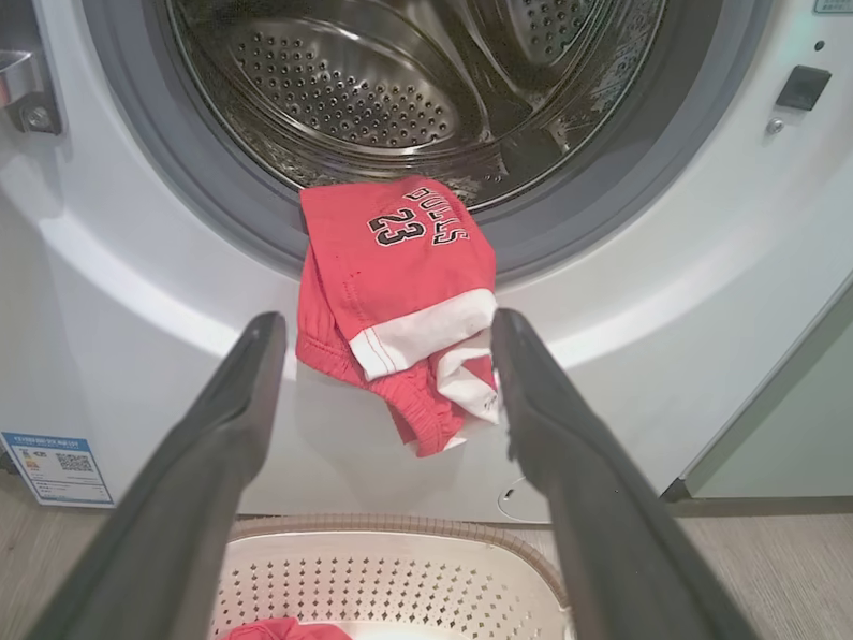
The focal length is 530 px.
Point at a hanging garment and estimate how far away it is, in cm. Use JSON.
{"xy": [395, 300], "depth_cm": 31.7}
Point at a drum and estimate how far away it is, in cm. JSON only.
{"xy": [407, 31], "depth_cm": 62.4}
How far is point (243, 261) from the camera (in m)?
0.34
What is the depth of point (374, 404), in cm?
41.1
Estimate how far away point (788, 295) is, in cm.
35.2
